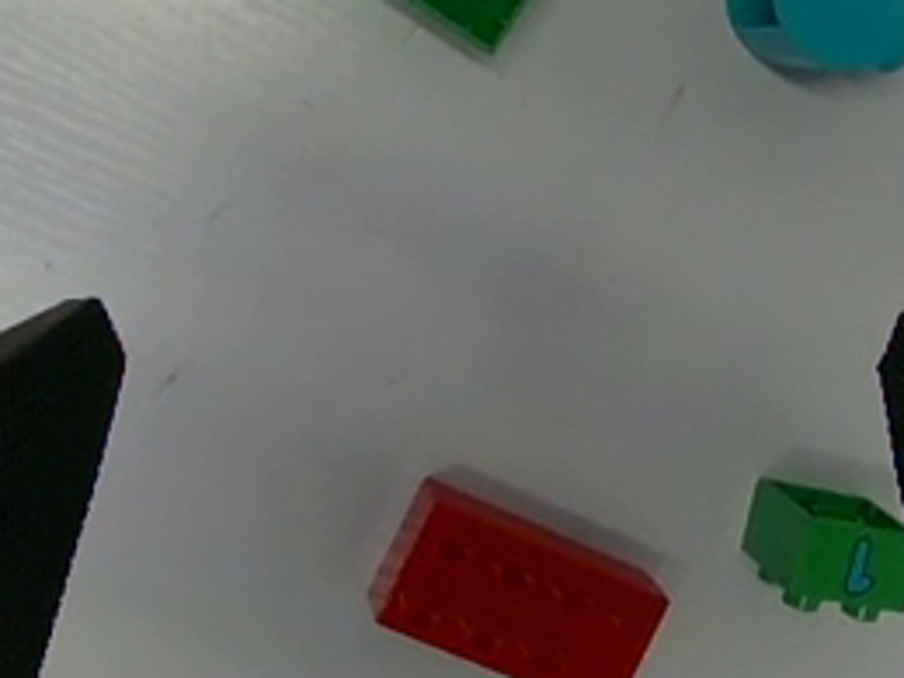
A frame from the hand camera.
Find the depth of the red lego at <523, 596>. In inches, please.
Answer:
Around 12.3 in.
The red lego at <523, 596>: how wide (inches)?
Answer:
Around 1.3 in.
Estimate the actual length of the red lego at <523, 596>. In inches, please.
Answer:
Around 2.6 in.
